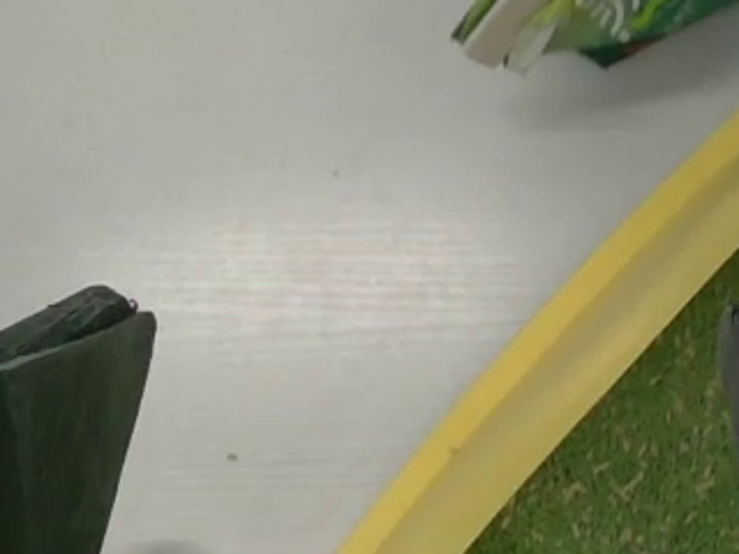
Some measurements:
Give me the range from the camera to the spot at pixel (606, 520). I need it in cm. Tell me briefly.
Its depth is about 44.4 centimetres.
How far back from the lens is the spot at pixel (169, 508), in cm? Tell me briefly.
Maybe 49.7 centimetres.
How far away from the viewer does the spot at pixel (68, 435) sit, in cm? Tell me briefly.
Roughly 12.4 centimetres.
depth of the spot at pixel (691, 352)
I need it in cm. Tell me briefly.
44.6 centimetres, roughly.
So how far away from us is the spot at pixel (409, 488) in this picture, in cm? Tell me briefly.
Estimated at 39.5 centimetres.
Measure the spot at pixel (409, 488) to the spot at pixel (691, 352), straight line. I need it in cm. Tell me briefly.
Roughly 14.7 centimetres.
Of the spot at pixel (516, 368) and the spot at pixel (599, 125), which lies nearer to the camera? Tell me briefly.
The spot at pixel (516, 368) sits closer.
